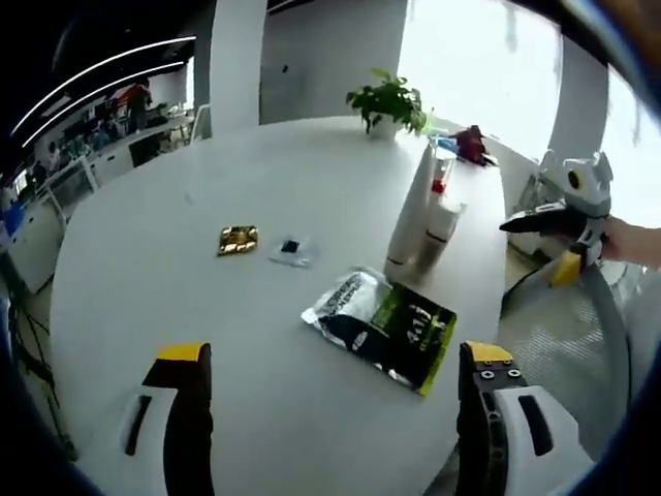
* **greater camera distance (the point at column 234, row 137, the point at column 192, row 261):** the point at column 234, row 137
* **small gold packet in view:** yes
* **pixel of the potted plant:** column 385, row 101
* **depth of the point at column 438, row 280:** 0.293 meters
